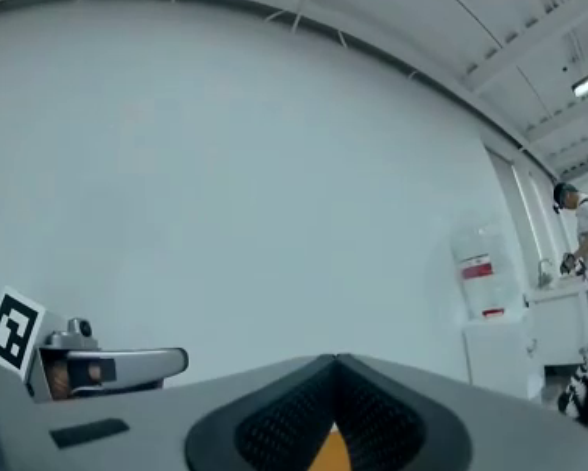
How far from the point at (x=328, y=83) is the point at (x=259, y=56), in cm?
about 39.7 cm

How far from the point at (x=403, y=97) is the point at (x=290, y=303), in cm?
about 165.0 cm

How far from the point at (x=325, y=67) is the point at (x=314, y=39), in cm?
about 32.0 cm

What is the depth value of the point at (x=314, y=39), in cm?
about 131.6 cm

